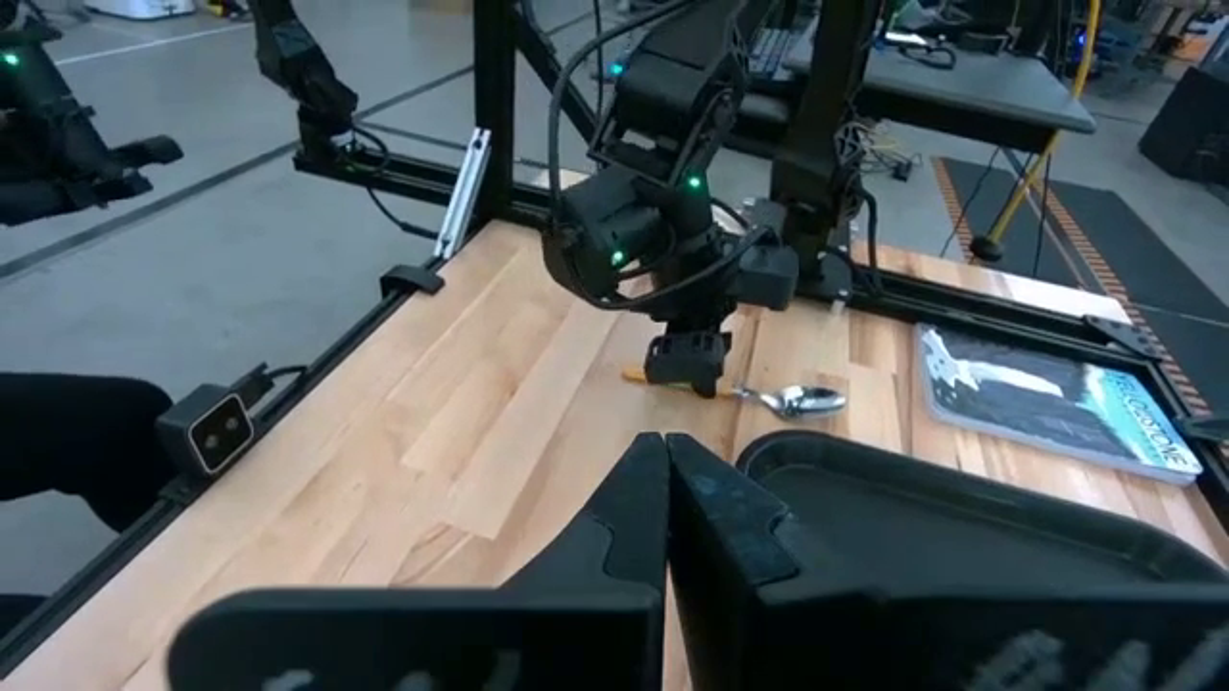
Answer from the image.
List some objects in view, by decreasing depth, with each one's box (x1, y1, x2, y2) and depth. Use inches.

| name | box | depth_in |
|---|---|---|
| black floor mat | [939, 159, 1229, 413] | 105.7 |
| gray desk | [783, 23, 1095, 152] | 38.7 |
| book with dark cover | [918, 324, 1202, 486] | 23.6 |
| black plastic tray | [737, 432, 1229, 589] | 18.7 |

